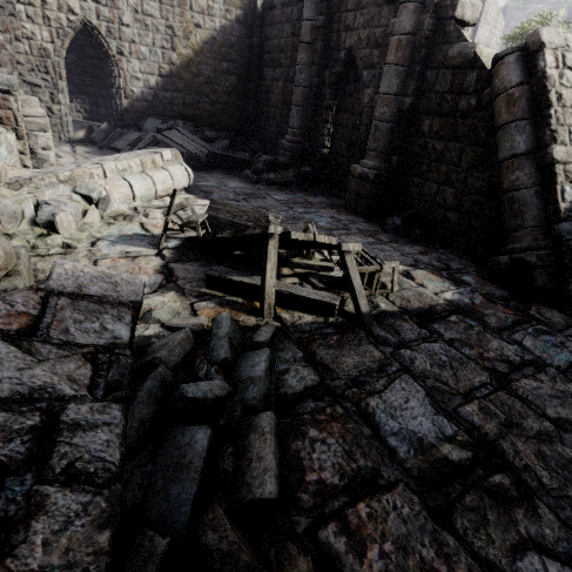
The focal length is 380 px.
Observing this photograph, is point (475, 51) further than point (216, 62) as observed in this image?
No

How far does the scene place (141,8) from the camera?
14.3 metres

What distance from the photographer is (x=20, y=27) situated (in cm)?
1321

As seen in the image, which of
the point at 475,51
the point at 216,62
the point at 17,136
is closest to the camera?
the point at 475,51

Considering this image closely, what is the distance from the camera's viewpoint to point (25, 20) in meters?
13.2

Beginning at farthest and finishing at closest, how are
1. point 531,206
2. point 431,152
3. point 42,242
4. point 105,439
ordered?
point 431,152 → point 531,206 → point 42,242 → point 105,439

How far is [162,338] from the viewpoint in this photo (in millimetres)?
3461

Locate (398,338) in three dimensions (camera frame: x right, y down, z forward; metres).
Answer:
(1.44, 0.68, 4.67)

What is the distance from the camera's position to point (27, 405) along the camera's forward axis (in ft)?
4.88

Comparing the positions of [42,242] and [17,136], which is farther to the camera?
[17,136]

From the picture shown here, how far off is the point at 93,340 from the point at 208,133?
614 inches

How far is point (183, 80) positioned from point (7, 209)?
12.3 meters

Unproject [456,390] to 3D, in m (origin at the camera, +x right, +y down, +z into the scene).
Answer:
(1.82, 1.12, 3.88)

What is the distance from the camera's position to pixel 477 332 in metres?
5.01

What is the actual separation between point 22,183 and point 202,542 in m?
7.20

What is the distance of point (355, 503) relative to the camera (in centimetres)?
263

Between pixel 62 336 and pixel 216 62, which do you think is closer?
pixel 62 336

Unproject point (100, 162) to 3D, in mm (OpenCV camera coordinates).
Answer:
(-3848, -2556, 8180)

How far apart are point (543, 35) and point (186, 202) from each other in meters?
6.67

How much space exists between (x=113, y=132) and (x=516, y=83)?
13746 millimetres

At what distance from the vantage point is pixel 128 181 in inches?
333

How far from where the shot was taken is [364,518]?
2.54 metres

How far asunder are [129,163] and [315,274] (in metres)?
5.32
